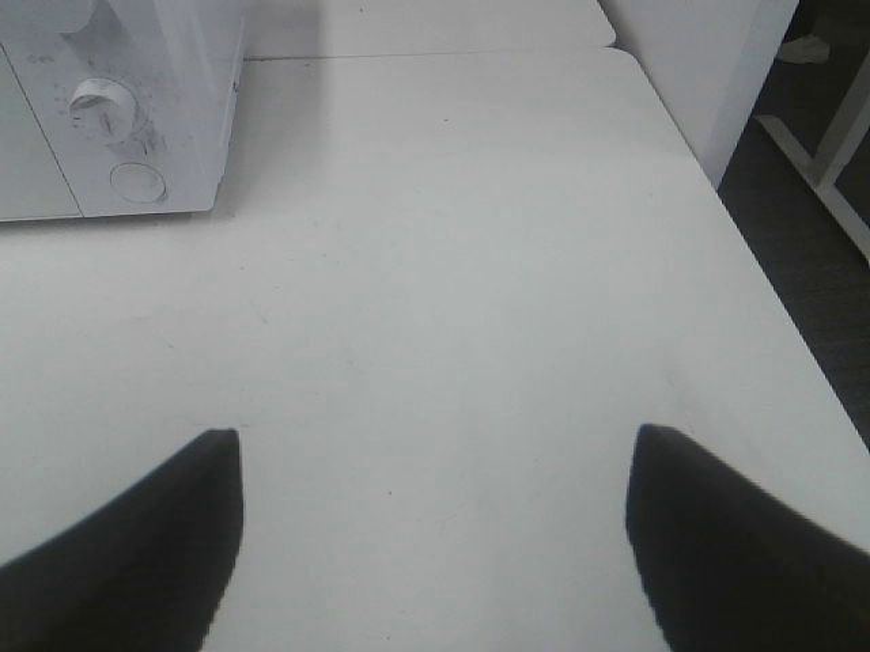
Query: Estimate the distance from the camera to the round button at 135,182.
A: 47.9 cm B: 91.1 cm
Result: A
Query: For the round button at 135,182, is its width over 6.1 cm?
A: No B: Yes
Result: A
